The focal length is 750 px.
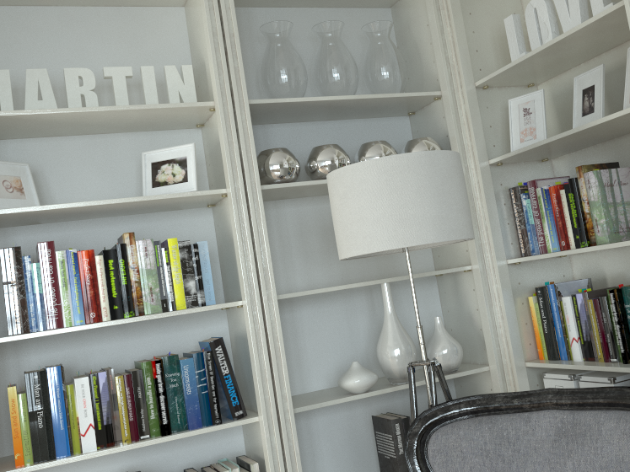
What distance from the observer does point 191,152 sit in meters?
2.73

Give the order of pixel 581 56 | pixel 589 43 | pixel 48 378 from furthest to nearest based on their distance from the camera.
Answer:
pixel 581 56 > pixel 589 43 > pixel 48 378

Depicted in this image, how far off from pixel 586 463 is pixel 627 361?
76cm

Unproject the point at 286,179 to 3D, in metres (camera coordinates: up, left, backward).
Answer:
(0.21, 0.11, -2.80)

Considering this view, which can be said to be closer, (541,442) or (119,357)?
(541,442)

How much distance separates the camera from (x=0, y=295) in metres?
2.70

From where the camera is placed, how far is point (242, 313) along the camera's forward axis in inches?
109

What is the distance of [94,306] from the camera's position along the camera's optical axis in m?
2.53

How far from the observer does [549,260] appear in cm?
309

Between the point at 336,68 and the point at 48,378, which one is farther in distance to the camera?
the point at 336,68

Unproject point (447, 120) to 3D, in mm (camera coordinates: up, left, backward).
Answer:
(480, -548, -3075)

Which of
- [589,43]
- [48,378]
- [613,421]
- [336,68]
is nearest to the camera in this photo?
[613,421]

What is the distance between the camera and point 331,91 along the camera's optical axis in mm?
3072

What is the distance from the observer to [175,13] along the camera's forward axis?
3066 mm

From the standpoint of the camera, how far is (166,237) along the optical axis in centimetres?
294

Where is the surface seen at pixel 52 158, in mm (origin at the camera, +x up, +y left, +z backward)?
(294, 988, -2822)

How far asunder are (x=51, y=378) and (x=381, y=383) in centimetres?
125

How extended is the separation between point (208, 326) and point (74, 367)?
1.69ft

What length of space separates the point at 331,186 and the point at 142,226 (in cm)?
95

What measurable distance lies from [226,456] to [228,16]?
167 centimetres

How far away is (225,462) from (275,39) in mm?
1653

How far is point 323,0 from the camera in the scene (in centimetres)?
323

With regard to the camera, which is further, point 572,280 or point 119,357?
point 572,280
